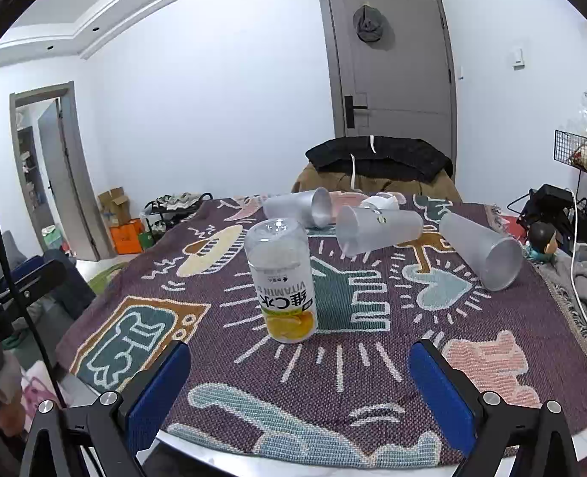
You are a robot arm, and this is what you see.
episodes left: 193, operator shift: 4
(1) Estimate the real-world distance between the spot at pixel (463, 350) and the patterned tablecloth located at (338, 366).
Solution: approx. 0.14 meters
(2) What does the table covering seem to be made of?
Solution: It seems to be made of fabric.
(3) Say how far the spot at pixel (184, 143) is from the spot located at (380, 157).
Solution: approx. 1.75 meters
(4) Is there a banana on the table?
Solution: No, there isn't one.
(5) Nearer to camera: the spot at pixel (133, 179), or the spot at pixel (463, 350)?
Solution: the spot at pixel (463, 350)
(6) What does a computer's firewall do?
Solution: It filters network traffic to block unwanted connections.
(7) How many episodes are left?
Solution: 193 episodes
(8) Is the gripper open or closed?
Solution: The gripper is open, with its two fingers spread wide apart.
